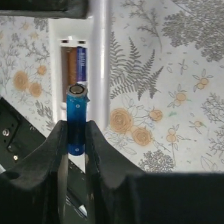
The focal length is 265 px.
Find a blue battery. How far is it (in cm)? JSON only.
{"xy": [75, 110], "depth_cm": 13.3}
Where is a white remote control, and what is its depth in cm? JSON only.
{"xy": [99, 16], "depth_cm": 18.4}
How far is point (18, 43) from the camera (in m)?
0.517
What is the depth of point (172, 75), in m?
0.373
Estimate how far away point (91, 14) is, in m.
0.184
